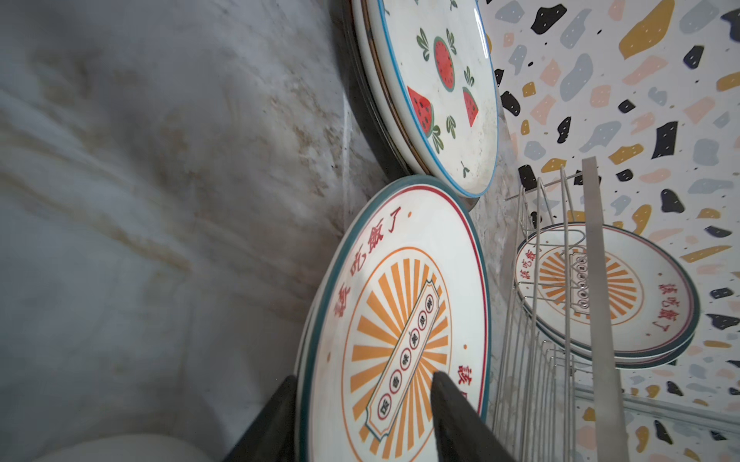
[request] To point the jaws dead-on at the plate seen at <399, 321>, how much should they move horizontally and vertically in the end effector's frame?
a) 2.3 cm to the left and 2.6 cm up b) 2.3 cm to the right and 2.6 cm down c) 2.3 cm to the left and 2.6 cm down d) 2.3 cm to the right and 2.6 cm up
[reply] b
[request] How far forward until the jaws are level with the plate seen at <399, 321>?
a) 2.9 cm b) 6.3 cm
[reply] b
